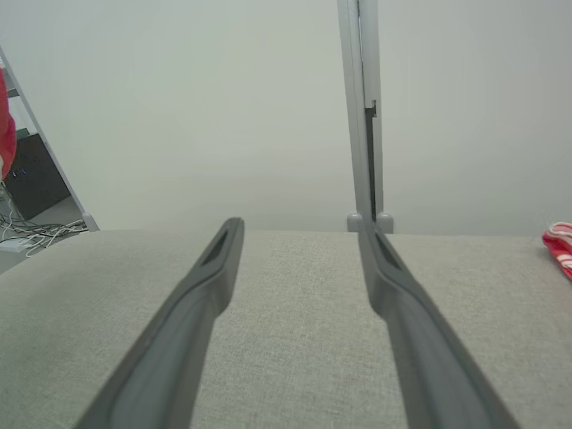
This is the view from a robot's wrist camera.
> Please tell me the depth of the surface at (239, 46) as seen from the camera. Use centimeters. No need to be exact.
approximately 61 centimeters
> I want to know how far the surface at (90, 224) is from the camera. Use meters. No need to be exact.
approximately 1.13 meters
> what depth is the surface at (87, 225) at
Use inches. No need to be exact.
approximately 44 inches
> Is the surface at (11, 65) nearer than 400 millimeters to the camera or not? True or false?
false
